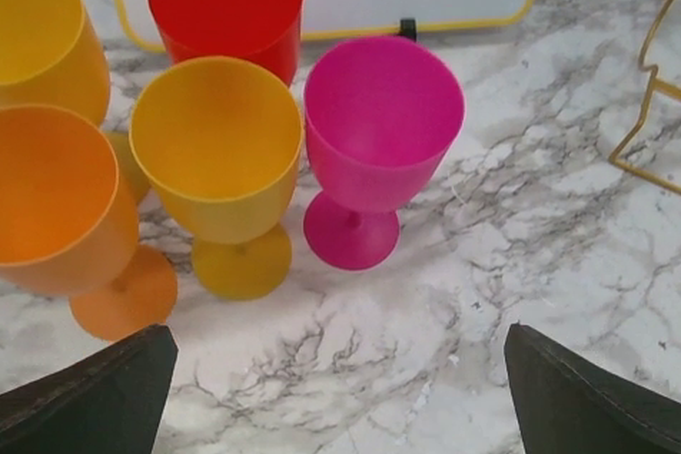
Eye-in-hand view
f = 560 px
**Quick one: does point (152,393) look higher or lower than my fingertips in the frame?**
lower

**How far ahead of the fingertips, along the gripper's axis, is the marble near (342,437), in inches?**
3.1

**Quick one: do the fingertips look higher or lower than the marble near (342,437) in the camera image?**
higher

